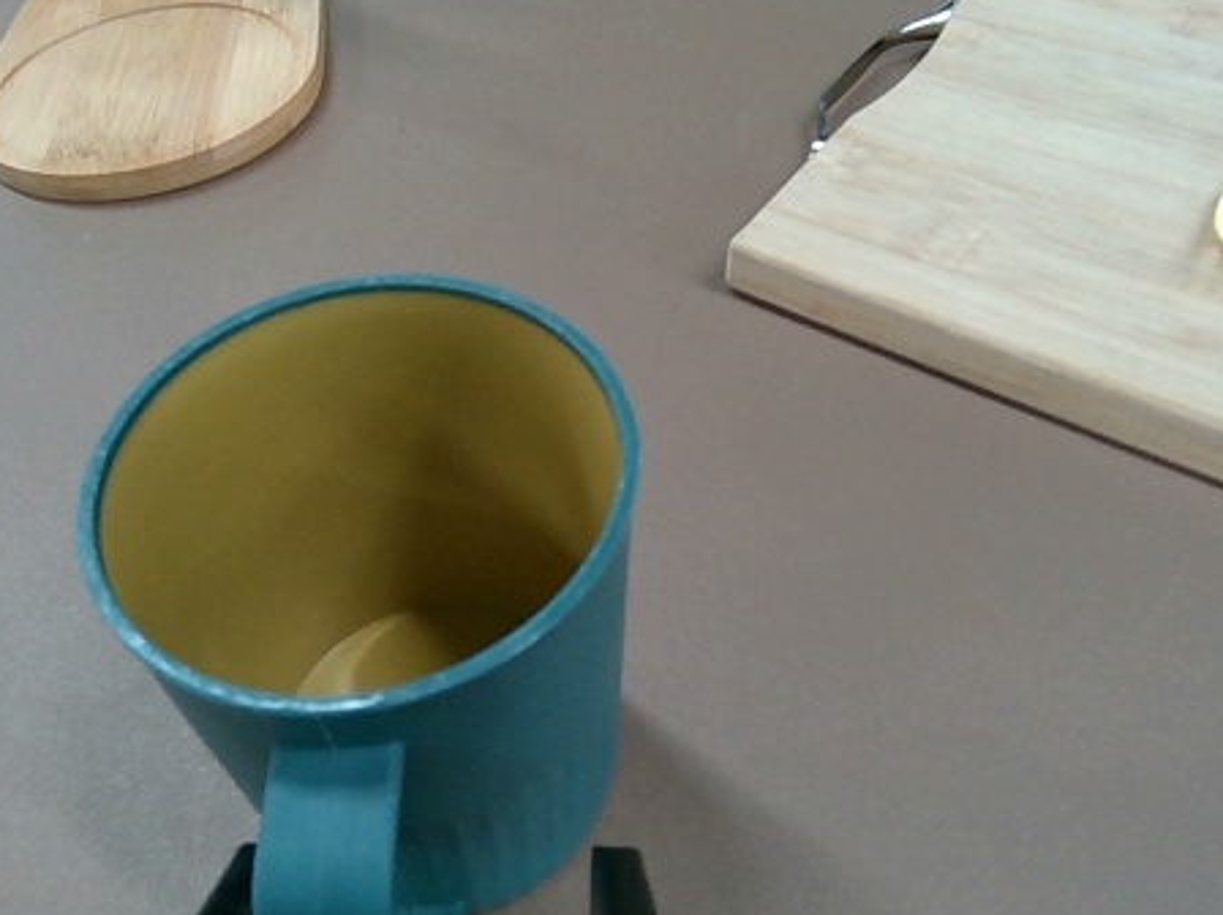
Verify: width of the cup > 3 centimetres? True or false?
True.
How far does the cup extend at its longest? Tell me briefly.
It measures roughly 11.3 centimetres.
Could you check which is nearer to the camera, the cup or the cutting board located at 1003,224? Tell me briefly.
The cup is closer to the camera.
